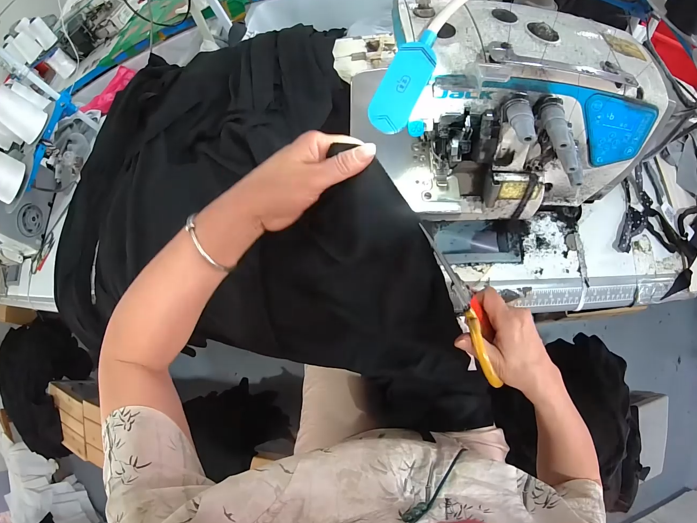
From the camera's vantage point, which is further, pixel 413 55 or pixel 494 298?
pixel 494 298

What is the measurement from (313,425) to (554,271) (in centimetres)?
46.4

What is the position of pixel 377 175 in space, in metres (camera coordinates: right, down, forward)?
(0.023, -0.068, 0.253)

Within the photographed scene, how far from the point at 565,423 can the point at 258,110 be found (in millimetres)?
566

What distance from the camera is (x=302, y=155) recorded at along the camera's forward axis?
247mm

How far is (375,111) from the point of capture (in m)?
0.219

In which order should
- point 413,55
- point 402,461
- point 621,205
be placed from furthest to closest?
1. point 621,205
2. point 402,461
3. point 413,55

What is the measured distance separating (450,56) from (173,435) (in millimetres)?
374

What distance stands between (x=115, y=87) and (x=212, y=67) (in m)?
0.633

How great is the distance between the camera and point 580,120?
0.227 meters

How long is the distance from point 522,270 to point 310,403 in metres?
0.416

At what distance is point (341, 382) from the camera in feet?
1.742

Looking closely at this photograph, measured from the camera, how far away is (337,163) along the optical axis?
0.246 meters

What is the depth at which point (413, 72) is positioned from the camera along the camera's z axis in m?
0.206

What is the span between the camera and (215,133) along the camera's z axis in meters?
0.478

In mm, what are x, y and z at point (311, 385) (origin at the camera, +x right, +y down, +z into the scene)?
(-68, 222, 558)

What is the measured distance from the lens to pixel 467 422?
0.447 meters

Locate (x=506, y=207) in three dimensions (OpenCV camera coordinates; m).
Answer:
(0.188, -0.066, 0.356)

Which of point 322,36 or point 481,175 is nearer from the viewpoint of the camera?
point 481,175

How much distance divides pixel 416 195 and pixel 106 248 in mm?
517

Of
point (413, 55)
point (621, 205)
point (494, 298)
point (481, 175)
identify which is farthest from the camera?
point (621, 205)

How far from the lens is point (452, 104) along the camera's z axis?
249mm

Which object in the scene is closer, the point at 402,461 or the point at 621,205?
the point at 402,461
